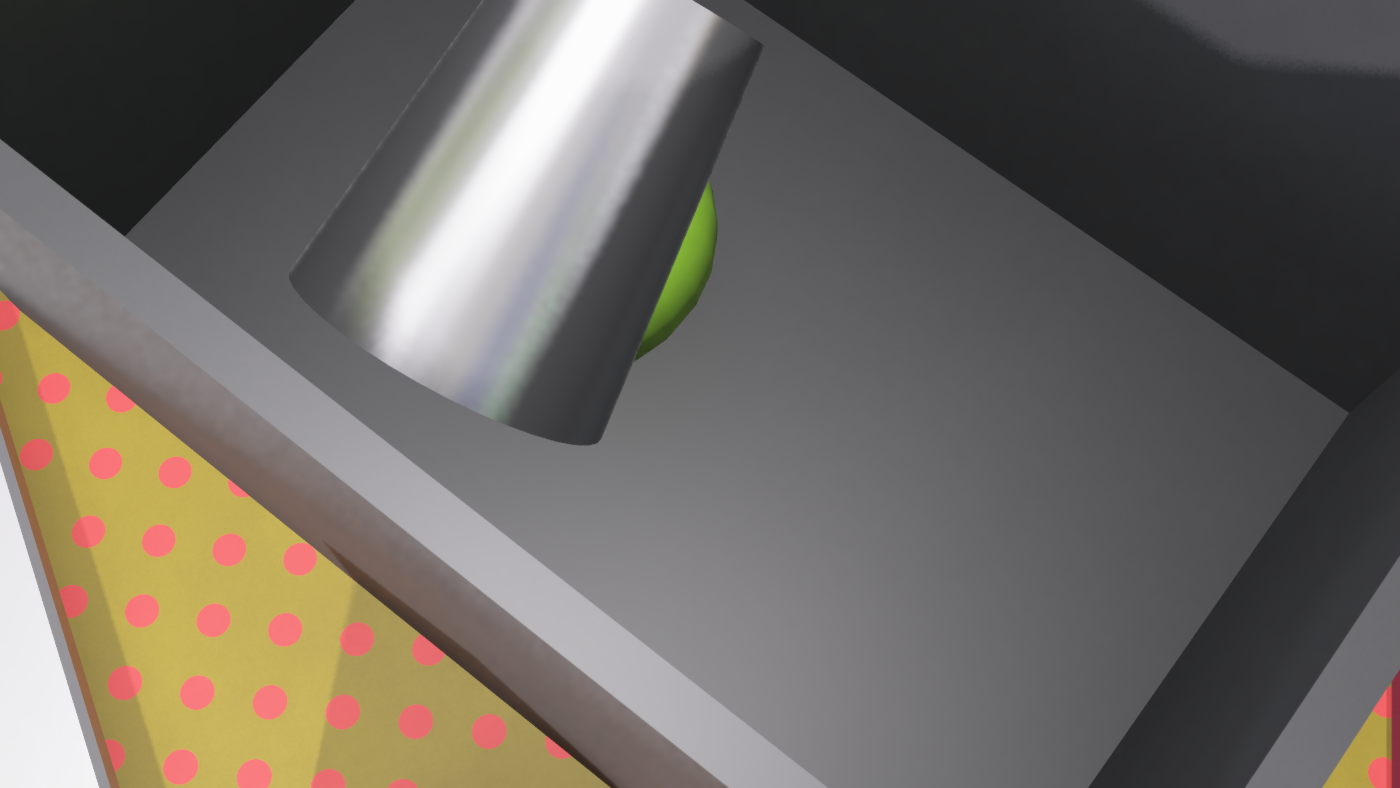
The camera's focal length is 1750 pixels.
farther from camera (the cup near (x=533, y=205) vs the spot at pixel (x=714, y=693))	The spot at pixel (x=714, y=693).
farther from camera (the spot at pixel (x=1395, y=730) vs the spot at pixel (x=1133, y=448))	The spot at pixel (x=1395, y=730).
farther from camera (the spot at pixel (x=805, y=744) vs the spot at pixel (x=540, y=325))	The spot at pixel (x=805, y=744).
farther from camera (the spot at pixel (x=1059, y=136) vs the spot at pixel (x=328, y=511))	The spot at pixel (x=1059, y=136).
3D dist the spot at pixel (x=328, y=511) to the spot at pixel (x=1395, y=730)	89.7 cm.
